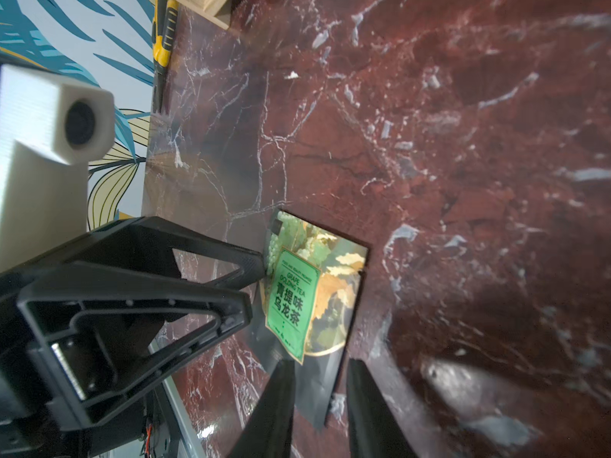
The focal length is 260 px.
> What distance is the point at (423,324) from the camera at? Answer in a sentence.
The point at (423,324) has a depth from the camera of 3.7 inches.
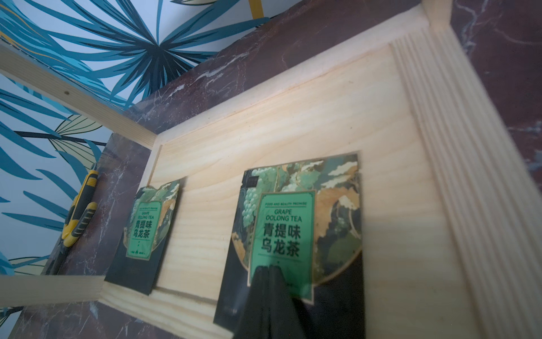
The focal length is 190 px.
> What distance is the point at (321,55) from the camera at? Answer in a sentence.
The point at (321,55) has a depth from the camera of 5.9 inches.
